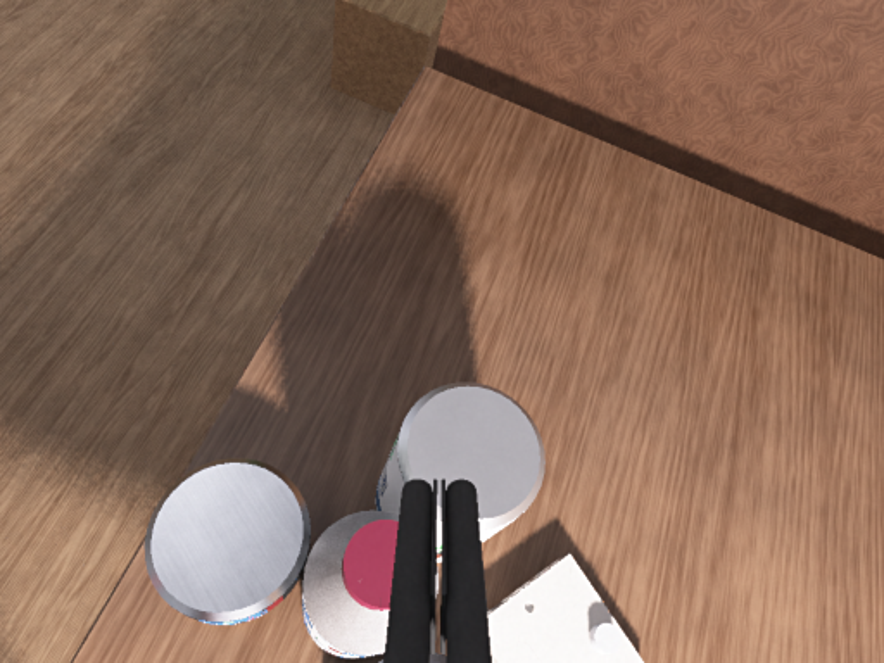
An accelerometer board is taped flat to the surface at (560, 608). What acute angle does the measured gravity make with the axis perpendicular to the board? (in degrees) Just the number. 0
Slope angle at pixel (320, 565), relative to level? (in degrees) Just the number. 64
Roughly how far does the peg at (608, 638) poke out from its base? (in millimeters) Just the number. 8
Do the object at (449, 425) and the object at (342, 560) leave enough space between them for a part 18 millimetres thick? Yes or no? no
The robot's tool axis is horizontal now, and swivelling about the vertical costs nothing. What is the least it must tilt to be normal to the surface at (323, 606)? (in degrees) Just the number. 26
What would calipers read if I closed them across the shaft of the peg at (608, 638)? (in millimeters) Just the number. 16
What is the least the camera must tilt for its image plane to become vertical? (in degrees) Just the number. 60
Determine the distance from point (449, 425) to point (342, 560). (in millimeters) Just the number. 95
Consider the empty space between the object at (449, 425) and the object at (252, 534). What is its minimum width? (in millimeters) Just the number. 41
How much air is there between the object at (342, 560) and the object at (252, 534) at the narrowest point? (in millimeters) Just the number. 5
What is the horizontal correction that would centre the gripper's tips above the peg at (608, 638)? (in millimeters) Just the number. 142
